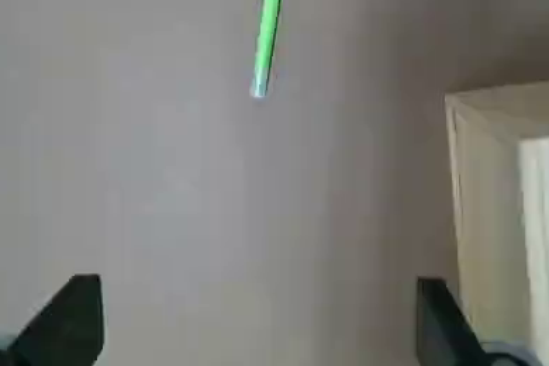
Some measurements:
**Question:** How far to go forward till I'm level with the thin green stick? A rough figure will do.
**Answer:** About 43 cm along the axis.

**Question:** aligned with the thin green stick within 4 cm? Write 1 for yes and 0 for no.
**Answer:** 0

